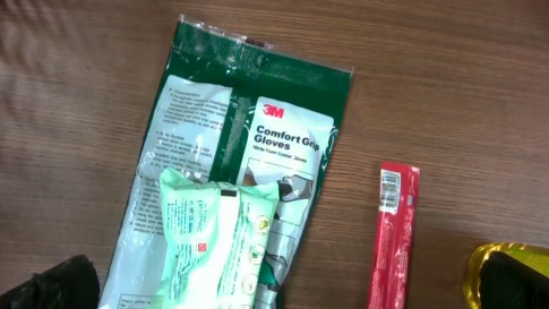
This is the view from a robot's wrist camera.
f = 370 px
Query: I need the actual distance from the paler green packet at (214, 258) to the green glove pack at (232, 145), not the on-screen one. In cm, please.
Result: around 8.0 cm
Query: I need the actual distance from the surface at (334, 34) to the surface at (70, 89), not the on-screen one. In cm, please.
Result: around 20.9 cm
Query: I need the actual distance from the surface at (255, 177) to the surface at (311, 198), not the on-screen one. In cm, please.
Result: around 4.5 cm
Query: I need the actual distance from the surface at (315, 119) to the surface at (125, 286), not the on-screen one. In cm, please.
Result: around 17.6 cm
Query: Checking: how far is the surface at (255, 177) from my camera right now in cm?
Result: around 26.9 cm
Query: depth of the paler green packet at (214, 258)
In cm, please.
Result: around 23.9 cm
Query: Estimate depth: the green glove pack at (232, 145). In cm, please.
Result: around 27.0 cm
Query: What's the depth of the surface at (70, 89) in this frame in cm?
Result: around 27.9 cm
